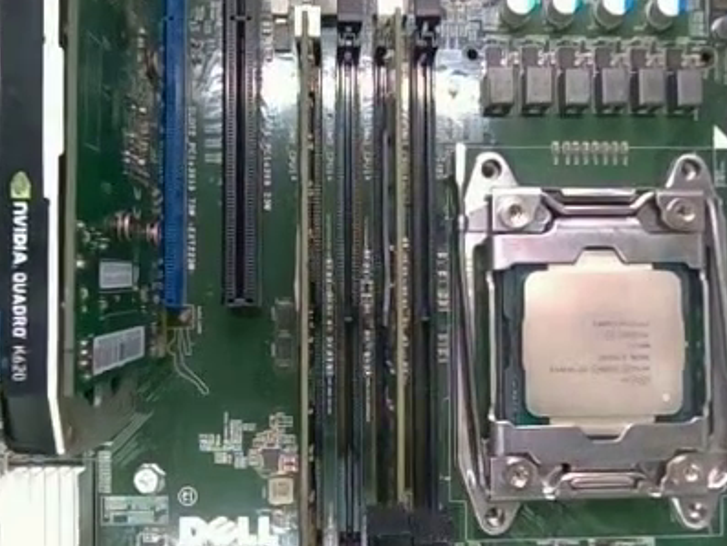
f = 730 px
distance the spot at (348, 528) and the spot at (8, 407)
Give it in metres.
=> That's roughly 0.098 metres.
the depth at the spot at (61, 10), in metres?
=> Approximately 0.128 metres.
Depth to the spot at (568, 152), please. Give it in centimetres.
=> It's 19.9 centimetres away.
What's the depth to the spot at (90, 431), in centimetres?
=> Looks like 14.3 centimetres.
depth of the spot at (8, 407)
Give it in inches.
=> The spot at (8, 407) sits about 5.0 inches away.
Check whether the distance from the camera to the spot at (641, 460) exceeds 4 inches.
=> yes
